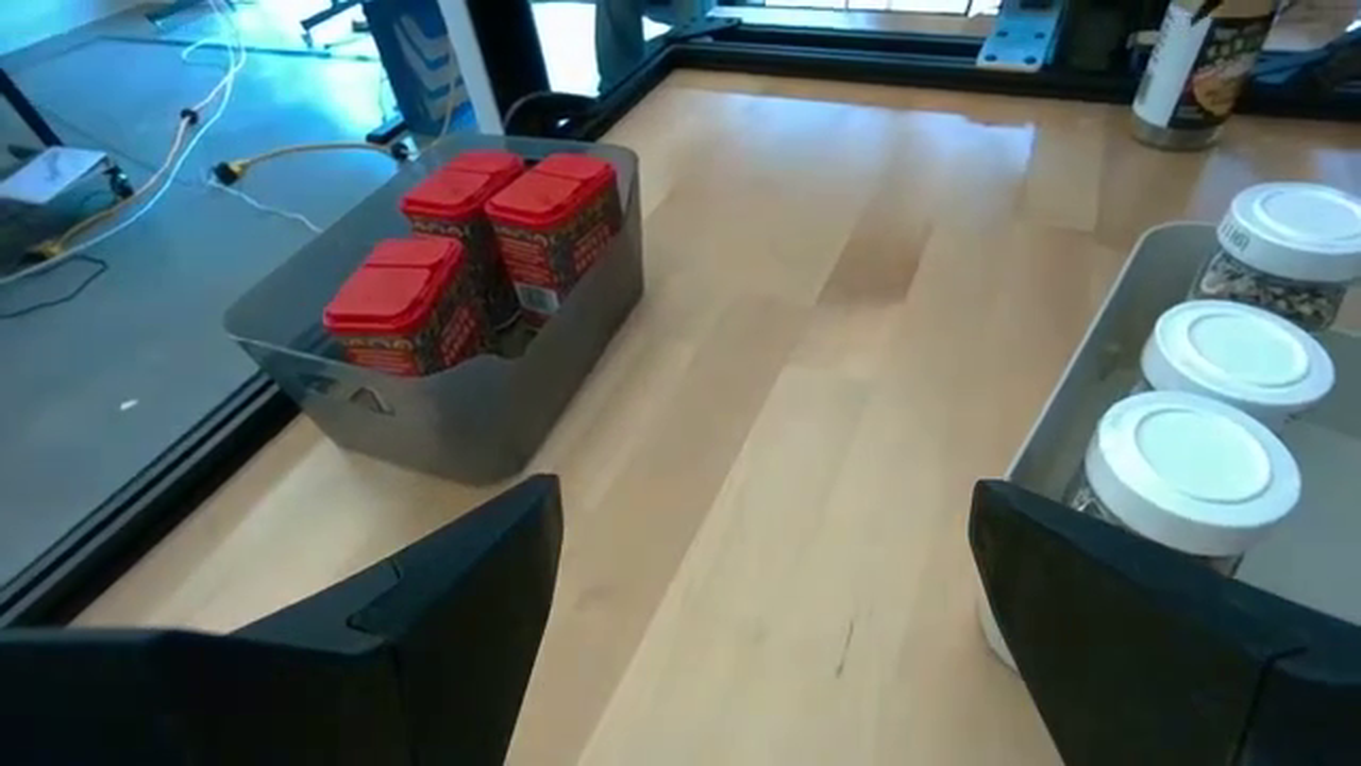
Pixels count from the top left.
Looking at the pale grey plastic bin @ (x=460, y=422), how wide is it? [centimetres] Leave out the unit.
21.7
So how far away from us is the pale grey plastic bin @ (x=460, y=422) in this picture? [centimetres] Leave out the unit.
29.9
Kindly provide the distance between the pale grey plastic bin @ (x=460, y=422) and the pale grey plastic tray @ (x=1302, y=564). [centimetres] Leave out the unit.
34.4
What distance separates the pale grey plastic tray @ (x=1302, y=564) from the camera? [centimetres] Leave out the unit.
26.5
